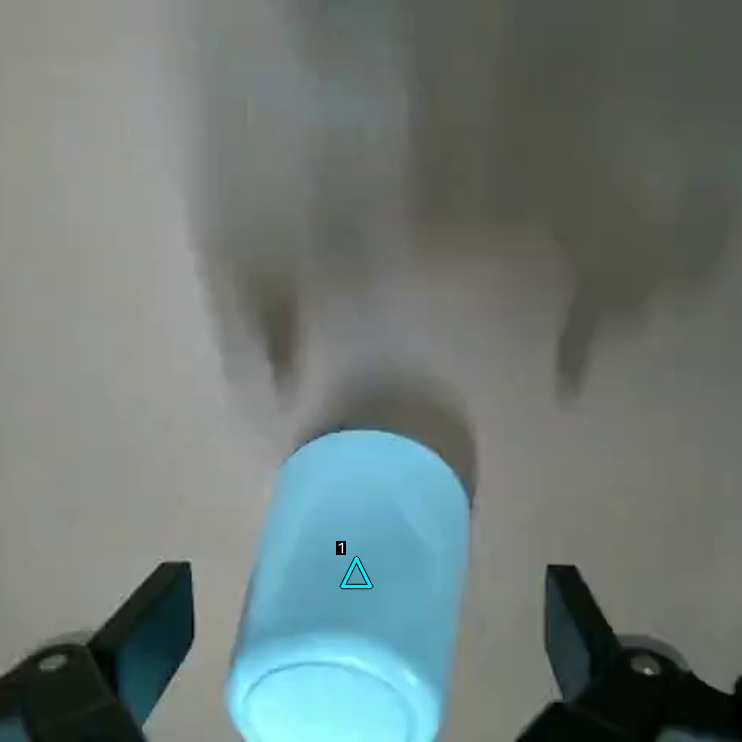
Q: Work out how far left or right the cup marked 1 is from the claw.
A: Left: 4 millimetres.
